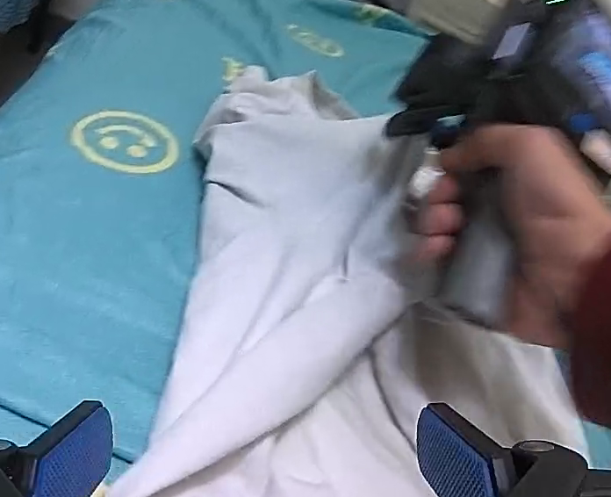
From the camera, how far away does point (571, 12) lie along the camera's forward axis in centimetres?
33.6

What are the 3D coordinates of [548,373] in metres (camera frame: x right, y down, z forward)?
(0.150, 0.076, 0.382)

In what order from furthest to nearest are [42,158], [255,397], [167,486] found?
[42,158] > [255,397] > [167,486]

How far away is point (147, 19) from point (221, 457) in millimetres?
511

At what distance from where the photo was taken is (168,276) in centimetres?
34.6

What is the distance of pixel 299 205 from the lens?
400mm

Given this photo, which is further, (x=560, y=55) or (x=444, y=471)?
(x=560, y=55)

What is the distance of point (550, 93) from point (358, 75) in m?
0.419

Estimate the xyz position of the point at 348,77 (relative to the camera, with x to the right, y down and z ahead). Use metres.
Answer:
(0.048, -0.188, 0.707)

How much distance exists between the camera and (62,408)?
0.818 ft

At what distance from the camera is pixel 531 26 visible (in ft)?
1.121

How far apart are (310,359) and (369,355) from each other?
0.079 meters

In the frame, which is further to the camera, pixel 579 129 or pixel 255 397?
pixel 579 129

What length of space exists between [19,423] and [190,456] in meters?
0.076

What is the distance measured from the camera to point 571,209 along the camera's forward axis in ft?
0.974

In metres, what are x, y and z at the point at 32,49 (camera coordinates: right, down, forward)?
(-0.543, -0.403, 1.198)

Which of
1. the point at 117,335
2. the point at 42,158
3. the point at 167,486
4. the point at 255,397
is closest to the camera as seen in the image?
the point at 167,486

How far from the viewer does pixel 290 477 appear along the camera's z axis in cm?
24.3

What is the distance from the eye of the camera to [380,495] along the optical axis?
27.1 centimetres

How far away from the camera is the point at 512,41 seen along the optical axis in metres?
0.346

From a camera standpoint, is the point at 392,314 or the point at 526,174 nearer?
the point at 526,174

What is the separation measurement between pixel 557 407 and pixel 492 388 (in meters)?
0.047

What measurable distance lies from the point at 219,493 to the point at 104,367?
8.6 cm
